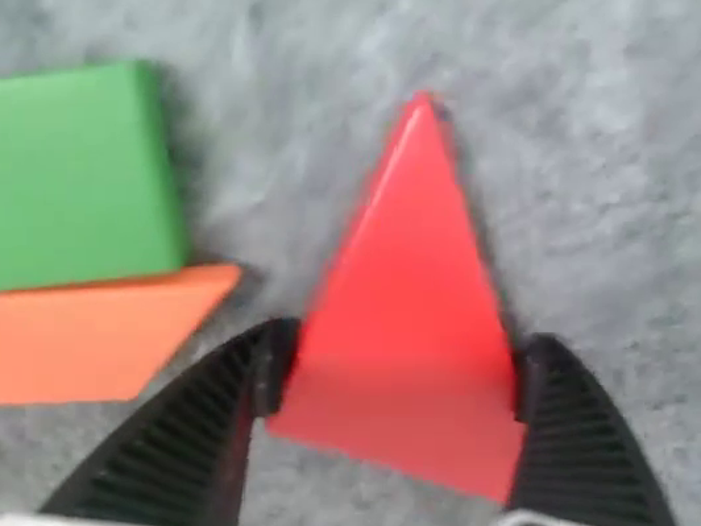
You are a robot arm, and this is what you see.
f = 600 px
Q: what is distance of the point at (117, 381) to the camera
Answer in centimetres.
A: About 11.7 centimetres.
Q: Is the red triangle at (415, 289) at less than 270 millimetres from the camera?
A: Yep.
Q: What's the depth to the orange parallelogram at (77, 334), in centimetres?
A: About 11.1 centimetres.
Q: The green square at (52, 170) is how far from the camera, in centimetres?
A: About 9.4 centimetres.
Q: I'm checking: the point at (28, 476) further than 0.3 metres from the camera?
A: Nope.
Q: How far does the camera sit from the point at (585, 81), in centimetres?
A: About 9.3 centimetres.
